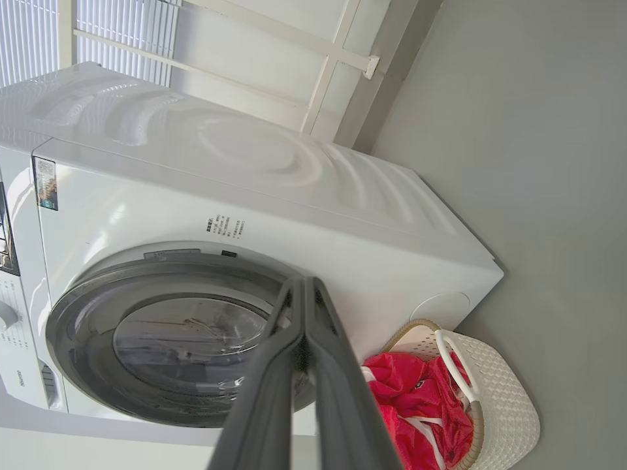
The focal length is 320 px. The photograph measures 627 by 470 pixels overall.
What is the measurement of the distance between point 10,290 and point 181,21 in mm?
964

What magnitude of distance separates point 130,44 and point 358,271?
1.109 meters

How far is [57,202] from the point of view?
1.225 ft

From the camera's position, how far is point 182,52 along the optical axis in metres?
1.056

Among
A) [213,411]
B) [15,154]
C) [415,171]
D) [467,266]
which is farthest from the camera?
[415,171]

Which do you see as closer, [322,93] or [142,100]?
[142,100]

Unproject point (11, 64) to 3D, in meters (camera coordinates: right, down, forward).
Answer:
(-1.036, -0.586, 0.999)

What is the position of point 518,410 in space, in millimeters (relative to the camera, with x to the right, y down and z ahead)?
(261, 223, 420)

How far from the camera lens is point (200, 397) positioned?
63.8cm

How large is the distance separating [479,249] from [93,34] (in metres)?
1.272

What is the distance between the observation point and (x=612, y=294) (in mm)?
404

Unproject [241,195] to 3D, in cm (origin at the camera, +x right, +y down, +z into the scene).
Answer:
(-9.7, -5.3, 42.7)

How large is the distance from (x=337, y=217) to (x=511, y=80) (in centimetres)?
47.0

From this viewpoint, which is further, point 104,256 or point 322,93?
point 322,93

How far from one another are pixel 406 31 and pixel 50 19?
3.723 feet

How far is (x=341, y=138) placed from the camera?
1251 millimetres

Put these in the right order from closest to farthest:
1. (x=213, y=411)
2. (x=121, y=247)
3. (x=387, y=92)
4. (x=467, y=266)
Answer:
1. (x=121, y=247)
2. (x=467, y=266)
3. (x=213, y=411)
4. (x=387, y=92)

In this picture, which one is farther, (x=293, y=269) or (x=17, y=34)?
(x=17, y=34)

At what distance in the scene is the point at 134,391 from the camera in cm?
57.7

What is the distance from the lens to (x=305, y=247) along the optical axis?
450 millimetres

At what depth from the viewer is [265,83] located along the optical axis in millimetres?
1145

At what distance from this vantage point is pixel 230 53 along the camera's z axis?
3.532 ft

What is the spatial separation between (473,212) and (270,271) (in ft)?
1.469
